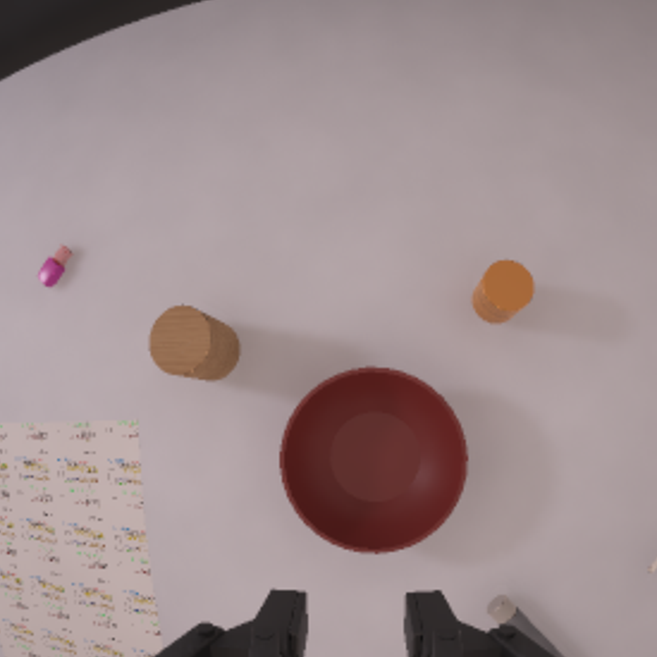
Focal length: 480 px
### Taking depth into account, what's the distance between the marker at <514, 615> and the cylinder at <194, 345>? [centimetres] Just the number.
28.2

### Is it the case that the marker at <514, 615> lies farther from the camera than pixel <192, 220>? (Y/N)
N

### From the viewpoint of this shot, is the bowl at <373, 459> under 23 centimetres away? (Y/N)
N

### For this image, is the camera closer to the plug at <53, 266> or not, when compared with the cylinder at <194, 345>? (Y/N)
N

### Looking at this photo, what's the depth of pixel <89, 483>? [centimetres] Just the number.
34.8

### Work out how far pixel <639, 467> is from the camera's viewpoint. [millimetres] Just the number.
291

